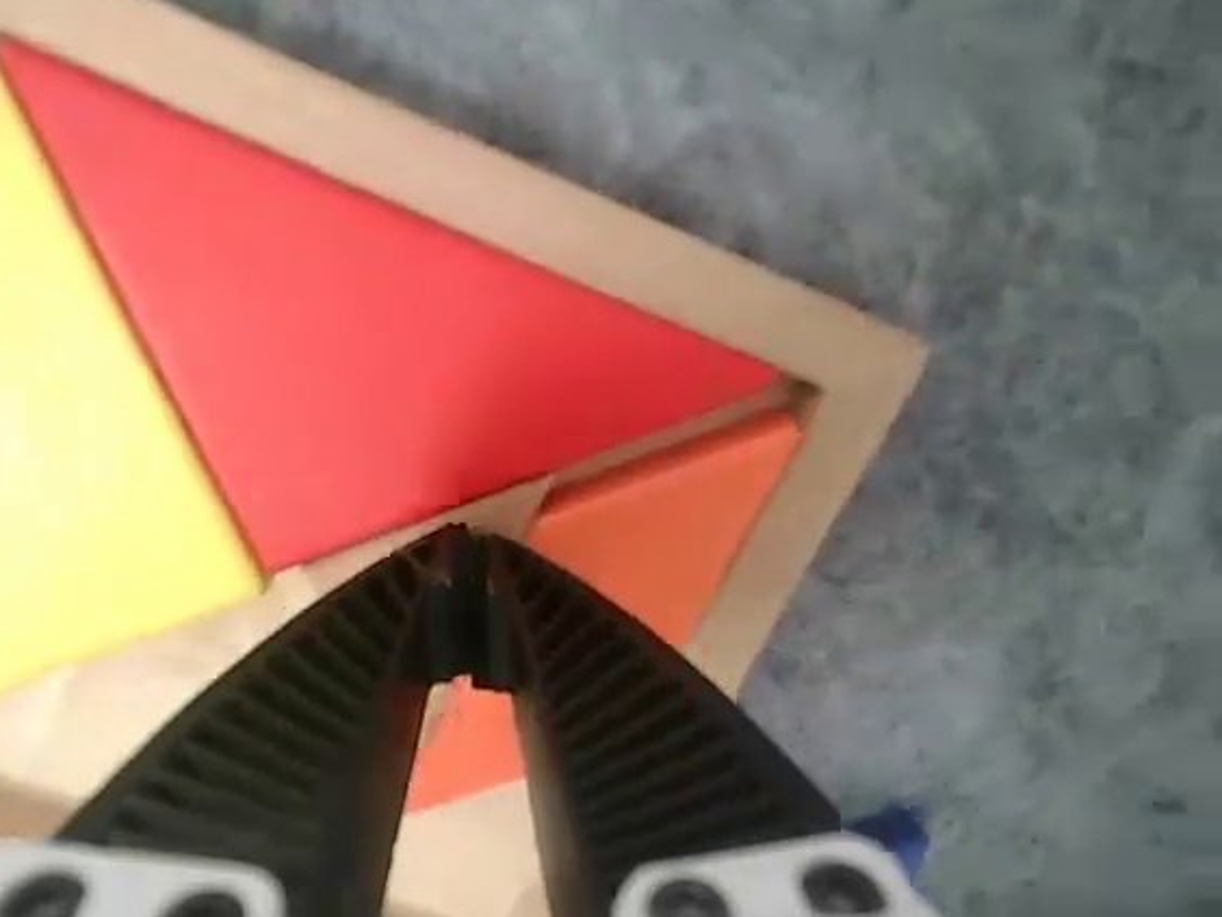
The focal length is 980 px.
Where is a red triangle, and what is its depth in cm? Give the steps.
Pixel: (371, 369)
Opposite edges: (246, 532), (388, 202)
Size in the image = √((388 - 246)² + (532 - 202)²) = 359 px
Real size ≈ 4.5 cm
Distance from the camera = focal length · real size / size in the image = 980 · 4.5 / 359 = 12.3 cm
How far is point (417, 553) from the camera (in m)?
0.118
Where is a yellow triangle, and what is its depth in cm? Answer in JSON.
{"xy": [48, 525], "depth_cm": 12.4}
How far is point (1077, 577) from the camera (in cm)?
13.7
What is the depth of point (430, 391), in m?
0.118
